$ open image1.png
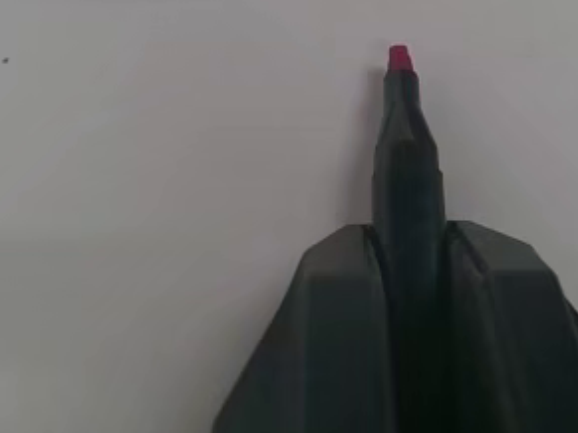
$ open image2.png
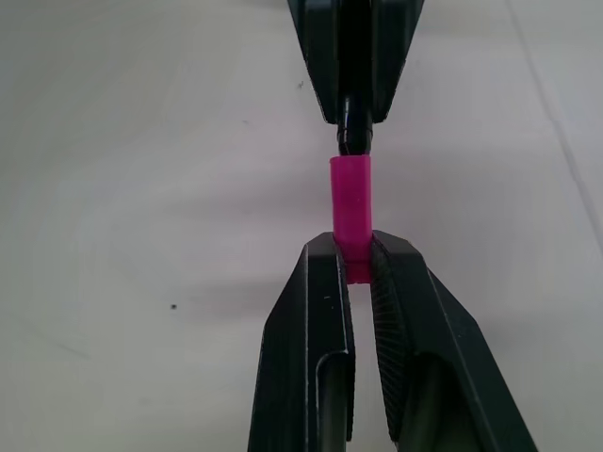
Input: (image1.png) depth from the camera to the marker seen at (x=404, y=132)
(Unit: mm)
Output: Somewhere near 94 millimeters.
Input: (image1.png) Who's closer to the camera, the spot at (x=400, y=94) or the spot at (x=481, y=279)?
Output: That would be the spot at (x=481, y=279).
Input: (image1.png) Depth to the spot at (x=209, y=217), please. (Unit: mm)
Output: It's 109 millimeters away.
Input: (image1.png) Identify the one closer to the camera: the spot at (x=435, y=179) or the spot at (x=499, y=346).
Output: The closer one is the spot at (x=499, y=346).
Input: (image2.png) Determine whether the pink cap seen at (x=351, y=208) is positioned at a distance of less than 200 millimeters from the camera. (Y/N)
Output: Y
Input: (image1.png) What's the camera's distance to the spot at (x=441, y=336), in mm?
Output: Looks like 81 millimeters.
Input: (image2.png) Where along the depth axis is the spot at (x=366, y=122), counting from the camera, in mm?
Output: Approximately 93 millimeters.
